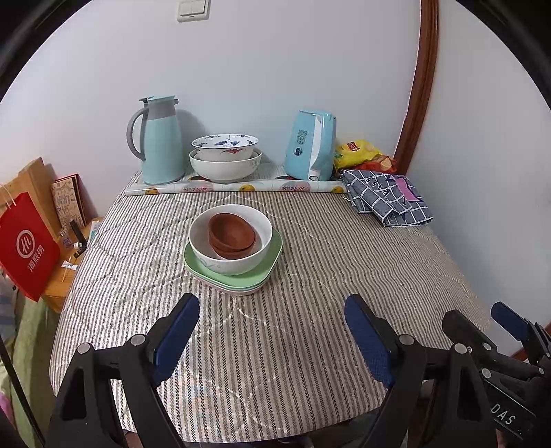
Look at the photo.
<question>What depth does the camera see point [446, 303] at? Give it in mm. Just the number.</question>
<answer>318</answer>
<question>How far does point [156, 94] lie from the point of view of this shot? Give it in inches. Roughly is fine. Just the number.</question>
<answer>18</answer>
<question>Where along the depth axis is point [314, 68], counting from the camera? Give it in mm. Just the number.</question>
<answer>483</answer>
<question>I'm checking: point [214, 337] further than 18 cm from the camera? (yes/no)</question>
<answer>Yes</answer>
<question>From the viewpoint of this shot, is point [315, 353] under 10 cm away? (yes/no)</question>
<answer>No</answer>
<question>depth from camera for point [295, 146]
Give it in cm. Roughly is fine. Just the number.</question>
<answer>54</answer>
